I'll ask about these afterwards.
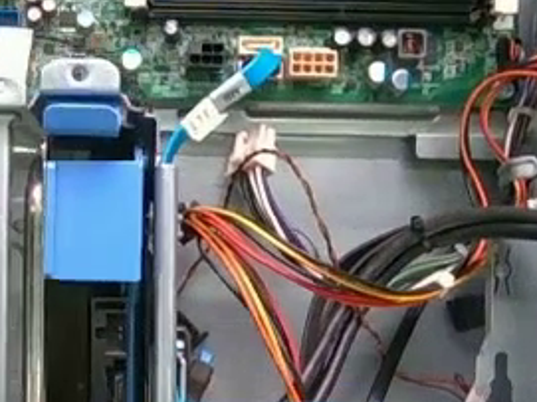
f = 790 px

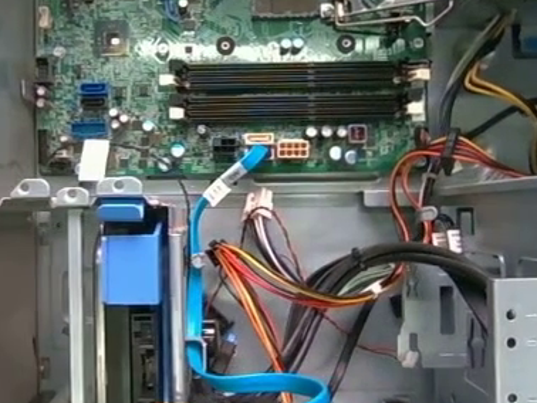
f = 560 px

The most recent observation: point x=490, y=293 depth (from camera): 8.5 inches.
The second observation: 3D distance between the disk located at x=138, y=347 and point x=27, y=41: 8.6 inches.
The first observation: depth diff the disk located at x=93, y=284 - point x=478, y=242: -4.9 inches.
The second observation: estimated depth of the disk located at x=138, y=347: 8.3 inches.
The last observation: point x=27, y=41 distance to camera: 13.0 inches.
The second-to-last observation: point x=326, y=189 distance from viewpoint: 13.0 inches.
